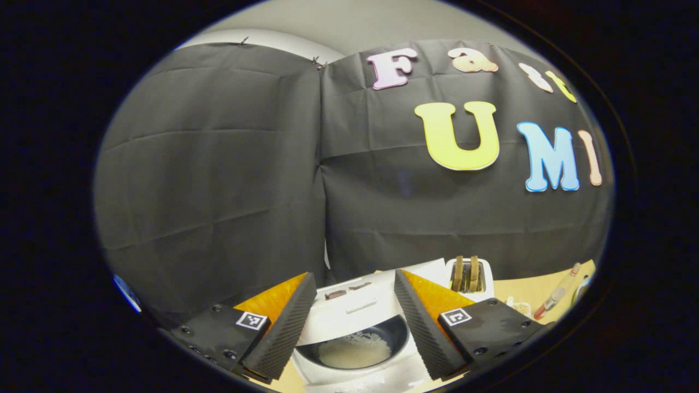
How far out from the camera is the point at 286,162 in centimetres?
80.5

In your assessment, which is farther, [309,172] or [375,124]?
[309,172]

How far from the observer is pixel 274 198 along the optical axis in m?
0.761

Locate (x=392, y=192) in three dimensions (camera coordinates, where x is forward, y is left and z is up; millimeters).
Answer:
(727, -175, 33)

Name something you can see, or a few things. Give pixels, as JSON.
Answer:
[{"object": "open cooker", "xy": [355, 349]}]

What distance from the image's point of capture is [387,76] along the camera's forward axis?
0.689 m

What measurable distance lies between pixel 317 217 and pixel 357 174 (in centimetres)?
35.3

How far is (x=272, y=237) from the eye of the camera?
2.454ft

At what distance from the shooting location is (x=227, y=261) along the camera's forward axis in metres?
0.571

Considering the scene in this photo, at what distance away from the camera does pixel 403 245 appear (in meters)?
0.730

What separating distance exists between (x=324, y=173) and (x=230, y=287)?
32.85 inches

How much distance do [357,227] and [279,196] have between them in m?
0.414

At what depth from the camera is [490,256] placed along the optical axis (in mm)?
522

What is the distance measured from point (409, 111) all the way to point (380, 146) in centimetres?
23.1

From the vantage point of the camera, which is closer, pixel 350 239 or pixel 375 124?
pixel 375 124

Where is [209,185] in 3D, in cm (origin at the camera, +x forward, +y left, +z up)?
(52.3, 56.4, 6.1)

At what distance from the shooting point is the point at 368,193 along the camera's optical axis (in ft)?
2.598
